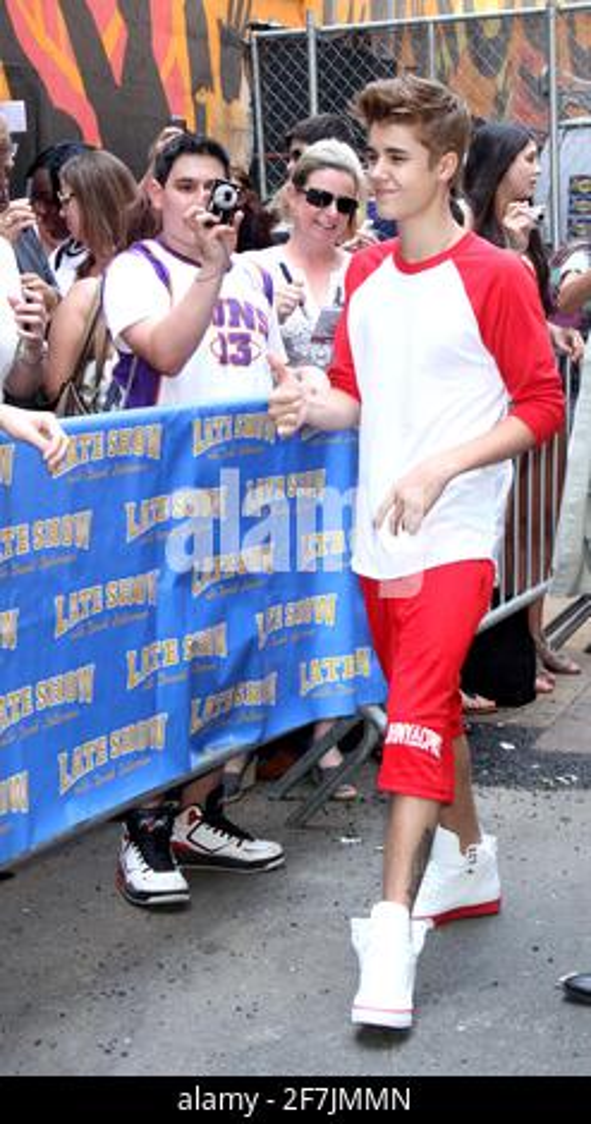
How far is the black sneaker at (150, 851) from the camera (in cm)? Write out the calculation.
Edge pixels: (153, 807), (153, 908)
Real span parallel to the image plane ≈ 27.1 cm
Span in pixels = 908 − 807 = 101 px
Focal length ≈ 1690 px
Distance from the camera = focal length × real span / span in pixels = 1690 × 27.1 / 101 = 453.5 cm
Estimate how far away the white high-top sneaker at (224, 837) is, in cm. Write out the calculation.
Edge pixels: (172, 846), (281, 846)
Real span parallel to the image plane ≈ 31.0 cm
Span in pixels = 281 − 172 = 109 px
Distance from the camera = focal length × real span / span in pixels = 1690 × 31.0 / 109 = 480.6 cm
